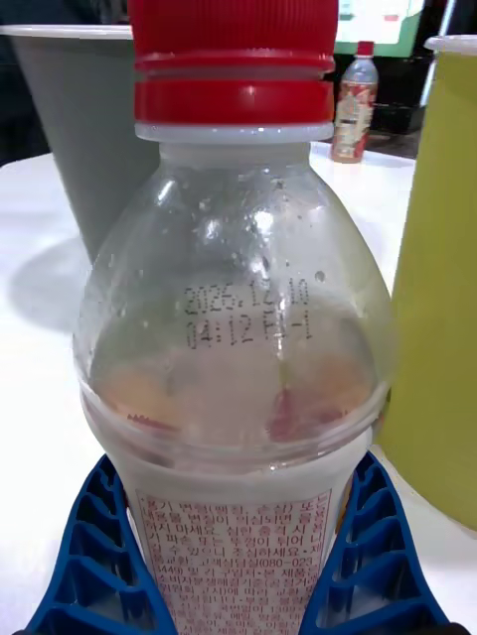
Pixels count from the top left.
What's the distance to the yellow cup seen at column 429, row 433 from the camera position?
roughly 21.9 cm
